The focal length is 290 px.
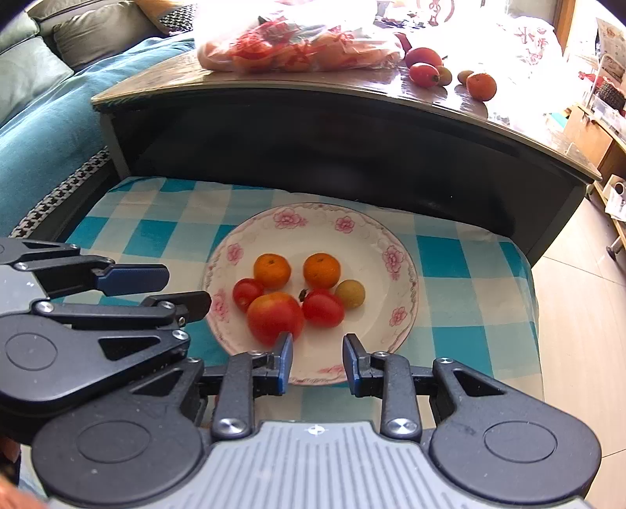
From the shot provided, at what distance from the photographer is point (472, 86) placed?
0.237 metres

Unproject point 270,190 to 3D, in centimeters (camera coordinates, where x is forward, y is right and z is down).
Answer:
(34.7, -5.5, -10.2)

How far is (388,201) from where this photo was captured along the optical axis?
1.075ft

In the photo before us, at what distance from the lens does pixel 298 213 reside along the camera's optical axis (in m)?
0.292

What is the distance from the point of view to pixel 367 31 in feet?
0.819

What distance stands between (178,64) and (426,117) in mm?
362

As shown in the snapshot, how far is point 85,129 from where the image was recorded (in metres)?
0.295

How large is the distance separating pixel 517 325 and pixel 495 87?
10.06 inches

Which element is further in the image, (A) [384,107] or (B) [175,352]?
(A) [384,107]

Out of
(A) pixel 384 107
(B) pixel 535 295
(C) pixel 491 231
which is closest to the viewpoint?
(A) pixel 384 107

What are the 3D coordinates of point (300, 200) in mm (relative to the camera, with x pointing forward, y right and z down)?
(338, -18, -86)

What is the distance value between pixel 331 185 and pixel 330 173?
0.056ft

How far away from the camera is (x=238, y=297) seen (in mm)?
233

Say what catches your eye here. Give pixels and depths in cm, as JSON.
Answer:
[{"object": "white plate", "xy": [395, 298], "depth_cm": 24.4}, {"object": "blue-and-white checked cloth", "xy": [462, 259], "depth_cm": 29.2}, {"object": "dark worktop", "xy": [352, 129], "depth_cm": 26.3}, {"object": "mandarin", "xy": [481, 86], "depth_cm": 23.0}, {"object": "large red-orange tomato", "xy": [274, 317], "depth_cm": 20.5}, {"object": "small yellow-green fruit", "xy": [350, 294], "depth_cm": 23.7}]

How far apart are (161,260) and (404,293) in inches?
9.77

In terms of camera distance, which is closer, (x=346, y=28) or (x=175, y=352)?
(x=175, y=352)

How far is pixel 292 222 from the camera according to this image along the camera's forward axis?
11.54 inches

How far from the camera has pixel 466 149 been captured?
9.66 inches
